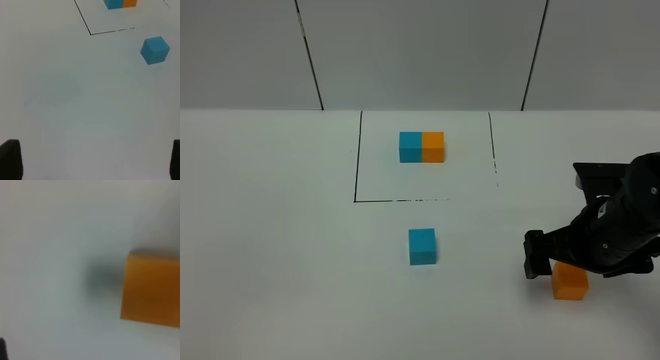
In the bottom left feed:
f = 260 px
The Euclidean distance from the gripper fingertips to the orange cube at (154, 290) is 5.5 centimeters.
